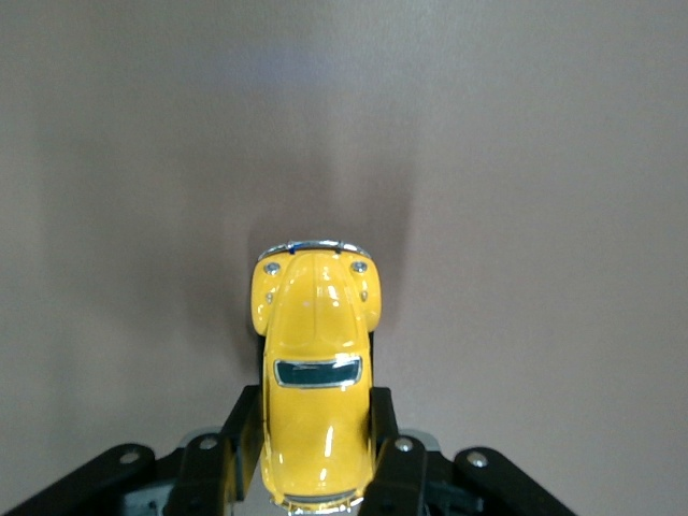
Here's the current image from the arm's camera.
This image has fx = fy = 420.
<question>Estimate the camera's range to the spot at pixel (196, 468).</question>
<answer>105 millimeters</answer>
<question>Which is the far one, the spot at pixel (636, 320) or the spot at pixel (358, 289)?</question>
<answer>the spot at pixel (636, 320)</answer>
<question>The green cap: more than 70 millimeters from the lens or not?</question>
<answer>not in this picture</answer>
